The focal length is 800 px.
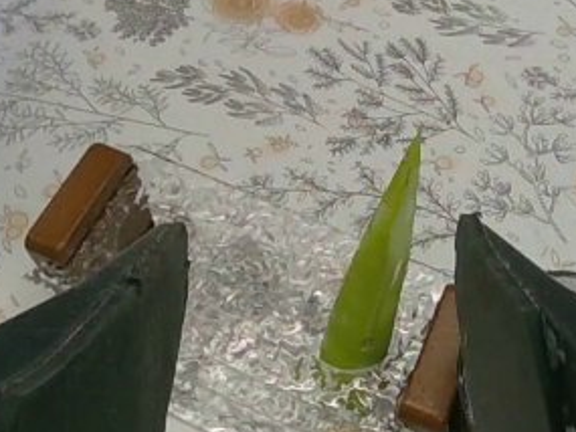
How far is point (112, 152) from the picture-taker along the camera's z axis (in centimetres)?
36.4

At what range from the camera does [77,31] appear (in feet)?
1.669

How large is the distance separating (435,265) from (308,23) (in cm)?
18.6

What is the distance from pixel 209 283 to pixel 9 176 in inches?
5.31

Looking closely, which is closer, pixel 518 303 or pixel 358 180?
pixel 518 303

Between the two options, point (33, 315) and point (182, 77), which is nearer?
point (33, 315)

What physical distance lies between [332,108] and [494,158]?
0.100m

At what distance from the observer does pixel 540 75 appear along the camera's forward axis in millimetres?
485

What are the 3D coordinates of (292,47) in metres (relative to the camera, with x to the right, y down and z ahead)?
(0.003, -0.108, 0.499)

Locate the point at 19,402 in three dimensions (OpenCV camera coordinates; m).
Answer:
(-0.023, 0.016, 0.072)

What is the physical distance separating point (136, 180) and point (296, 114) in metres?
0.131

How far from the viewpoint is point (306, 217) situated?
0.440 m

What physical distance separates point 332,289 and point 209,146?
0.375 feet

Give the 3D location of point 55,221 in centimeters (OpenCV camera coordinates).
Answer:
(-9.9, 0.2, 34.6)

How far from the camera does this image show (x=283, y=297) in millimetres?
416

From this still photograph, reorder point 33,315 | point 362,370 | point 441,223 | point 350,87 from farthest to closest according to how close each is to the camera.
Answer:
1. point 350,87
2. point 441,223
3. point 362,370
4. point 33,315

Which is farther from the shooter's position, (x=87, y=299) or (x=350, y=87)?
(x=350, y=87)

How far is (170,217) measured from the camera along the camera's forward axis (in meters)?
0.442

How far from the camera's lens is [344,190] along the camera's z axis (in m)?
0.448

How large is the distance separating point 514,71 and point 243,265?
8.31 inches

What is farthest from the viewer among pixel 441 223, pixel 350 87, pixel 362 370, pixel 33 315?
pixel 350 87

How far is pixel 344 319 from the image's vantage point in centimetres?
31.1

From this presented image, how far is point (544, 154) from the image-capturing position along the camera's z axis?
0.456 m
